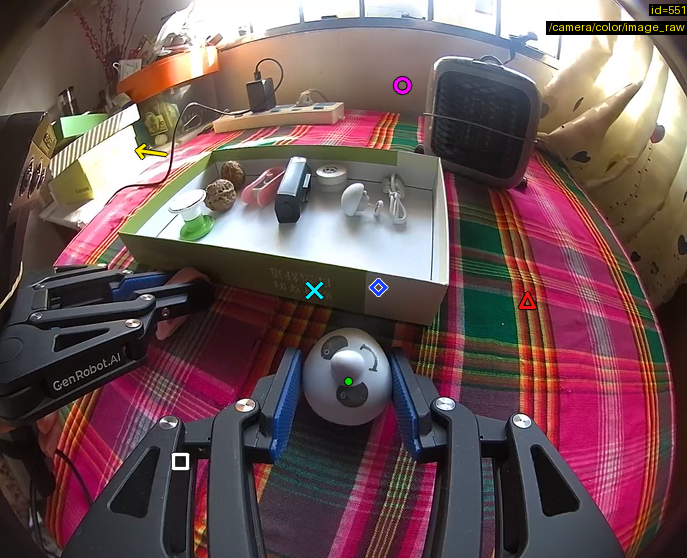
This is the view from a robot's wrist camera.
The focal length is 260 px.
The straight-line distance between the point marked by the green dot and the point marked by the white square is 0.07 m.
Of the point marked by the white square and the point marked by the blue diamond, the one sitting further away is the point marked by the blue diamond.
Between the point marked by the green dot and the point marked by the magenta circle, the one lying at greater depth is the point marked by the magenta circle.
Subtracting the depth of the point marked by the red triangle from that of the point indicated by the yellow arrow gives 0.24 m.
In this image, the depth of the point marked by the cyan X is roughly 0.14 m.
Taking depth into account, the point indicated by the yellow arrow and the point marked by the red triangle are 0.68 m apart.
